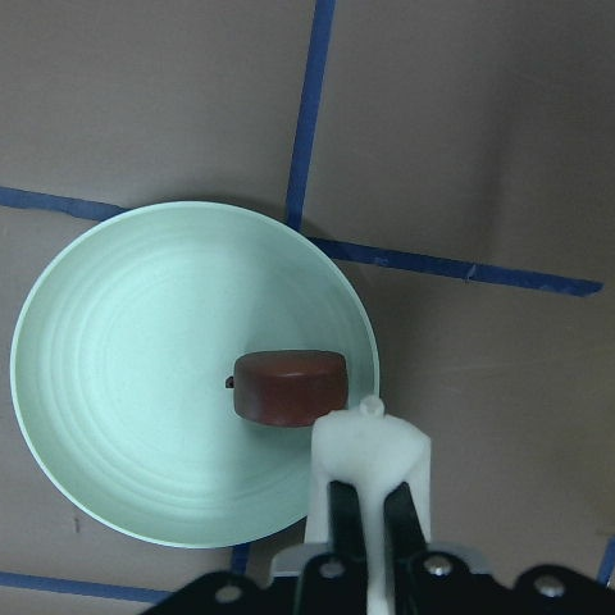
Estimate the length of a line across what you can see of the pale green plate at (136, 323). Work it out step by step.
Physical size ≈ 19.6 cm
Opposite edges: (98, 519), (275, 221)
Apparent size = sqrt((275 - 98)^2 + (519 - 221)^2) = 347 px
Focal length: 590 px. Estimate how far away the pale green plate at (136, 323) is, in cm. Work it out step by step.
Distance = focal length * physical size / apparent size = 590 * 19.6 / 347 = 33.3 cm
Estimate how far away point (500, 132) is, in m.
0.328
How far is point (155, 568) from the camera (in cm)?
37.7
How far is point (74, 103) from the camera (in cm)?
31.4
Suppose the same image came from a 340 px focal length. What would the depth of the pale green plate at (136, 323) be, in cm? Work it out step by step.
Distance = focal length * physical size / apparent size = 340 * 19.6 / 347 = 19.2 cm
